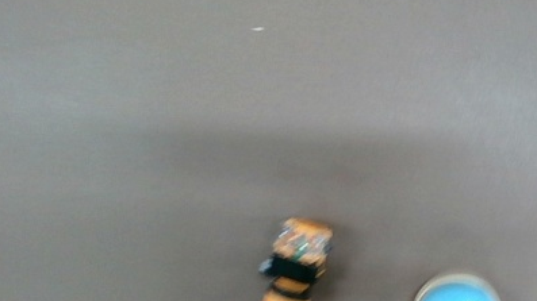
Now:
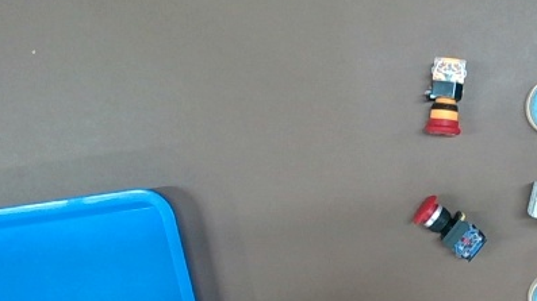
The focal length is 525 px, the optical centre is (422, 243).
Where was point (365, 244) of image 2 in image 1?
out of view
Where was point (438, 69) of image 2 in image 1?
[286, 240]
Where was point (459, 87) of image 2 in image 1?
[314, 269]
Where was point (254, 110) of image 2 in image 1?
[9, 226]
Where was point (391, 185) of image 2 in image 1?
out of view
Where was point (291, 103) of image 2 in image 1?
[67, 229]
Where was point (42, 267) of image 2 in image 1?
out of view
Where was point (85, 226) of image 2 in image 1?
out of view
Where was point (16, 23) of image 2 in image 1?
out of view
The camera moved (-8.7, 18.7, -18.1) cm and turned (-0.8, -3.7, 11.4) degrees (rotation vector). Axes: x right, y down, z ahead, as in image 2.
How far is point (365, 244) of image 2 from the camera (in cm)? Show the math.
Same point in image 1: out of view, so can't triangulate
Estimated depth ~ 60.5 cm
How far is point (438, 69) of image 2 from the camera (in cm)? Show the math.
Same point in image 1: (286, 240)
Lens distortion: small
With the camera's turn undone = (286, 240) rotated by (0.8, 3.7, -11.4) degrees = (323, 256)
Shift in y = 256 - 69 = 187 px
Pixels from centre = 256 - 243 = 13 px
Depth = (focal length * move down - pixels from centre * move ahead) / shift = (525 * 18.7 - 13 * (-18.1)) / 187 = (9817.5 - (-235.3)) / 187 = 10052.8 / 187 = 53.8 cm
